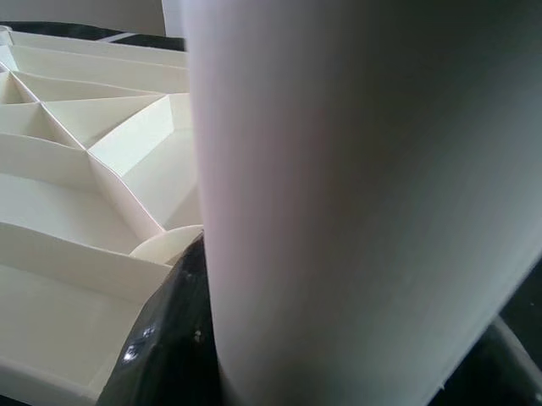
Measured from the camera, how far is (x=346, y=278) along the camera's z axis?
0.183ft

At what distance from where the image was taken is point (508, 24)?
0.128 feet

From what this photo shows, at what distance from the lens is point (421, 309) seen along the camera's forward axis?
0.059m

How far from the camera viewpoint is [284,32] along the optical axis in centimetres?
4.4

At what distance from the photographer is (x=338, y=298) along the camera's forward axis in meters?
0.058

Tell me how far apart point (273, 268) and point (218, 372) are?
2.3cm

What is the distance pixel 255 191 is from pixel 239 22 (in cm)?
2.4

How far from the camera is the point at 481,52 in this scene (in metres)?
0.041

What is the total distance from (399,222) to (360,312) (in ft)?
0.060

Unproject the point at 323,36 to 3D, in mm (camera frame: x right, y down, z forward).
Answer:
(6, -20, 42)

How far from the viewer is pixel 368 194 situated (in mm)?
49

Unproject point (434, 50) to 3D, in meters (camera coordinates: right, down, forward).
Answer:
(0.019, -0.018, 0.041)

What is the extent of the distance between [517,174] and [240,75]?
1.68 inches

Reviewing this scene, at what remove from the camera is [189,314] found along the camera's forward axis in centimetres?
6.1

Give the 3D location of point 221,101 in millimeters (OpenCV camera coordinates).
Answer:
(-8, -15, 52)

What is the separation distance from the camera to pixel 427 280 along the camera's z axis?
5.6 cm

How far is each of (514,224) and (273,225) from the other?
38 mm

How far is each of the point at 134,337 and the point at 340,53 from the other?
0.187 feet
